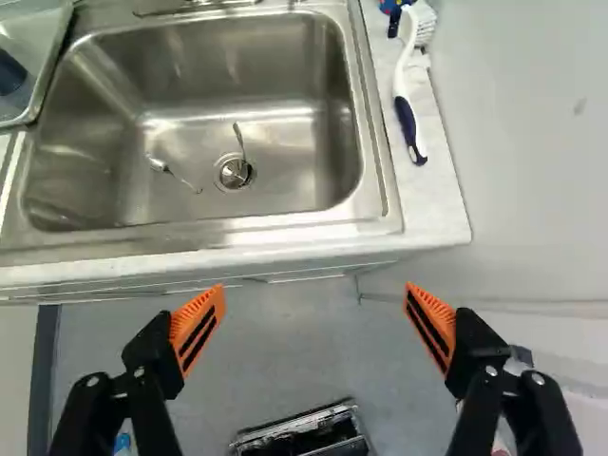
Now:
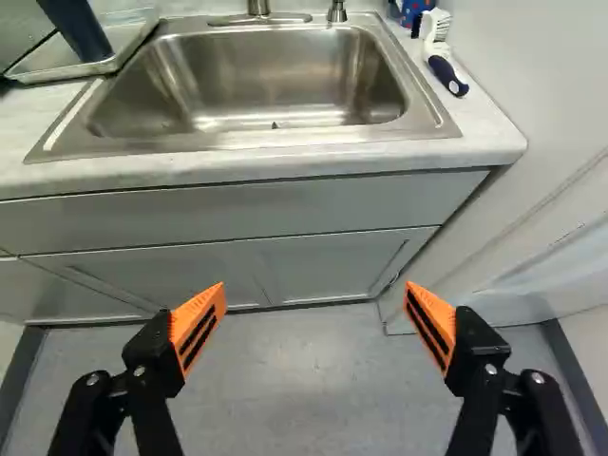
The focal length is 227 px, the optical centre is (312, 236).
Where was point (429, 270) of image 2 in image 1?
[391, 281]
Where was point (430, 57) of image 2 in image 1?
[397, 98]
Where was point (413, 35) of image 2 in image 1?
[391, 33]
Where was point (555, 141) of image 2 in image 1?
[491, 256]
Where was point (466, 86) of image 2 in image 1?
[425, 159]
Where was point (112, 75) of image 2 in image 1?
[34, 124]
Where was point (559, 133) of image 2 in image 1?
[495, 252]
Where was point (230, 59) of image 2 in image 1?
[169, 55]
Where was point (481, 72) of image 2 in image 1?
[452, 125]
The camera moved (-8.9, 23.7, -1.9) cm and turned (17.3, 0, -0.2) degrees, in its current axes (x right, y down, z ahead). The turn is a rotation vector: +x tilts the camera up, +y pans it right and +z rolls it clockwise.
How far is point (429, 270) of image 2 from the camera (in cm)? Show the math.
In image 1: (391, 281)
Lens distortion: small
Corrected for the turn = (391, 281) rotated by (-17.3, 0, 0.2) degrees = (400, 360)
Disparity in y = 360 - 270 = 90 px
Pixels from centre = 360 - 236 = 124 px
Depth = (focal length * move down - pixels from centre * move ahead) / disparity = (227 * 23.7 - 124 * (-1.9)) / 90 = (5379.9 - (-235.6)) / 90 = 5615.5 / 90 = 62.4 cm
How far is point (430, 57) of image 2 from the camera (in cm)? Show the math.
In image 1: (397, 98)
Lens distortion: small
Corrected for the turn = (397, 98) rotated by (-17.3, 0, 0.2) degrees = (387, 180)
Disparity in y = 180 - 57 = 123 px
Pixels from centre = 180 - 236 = -56 px
Depth = (focal length * move down - pixels from centre * move ahead) / disparity = (227 * 23.7 - (-56) * (-1.9)) / 123 = (5379.9 - 106.4) / 123 = 5273.5 / 123 = 42.9 cm
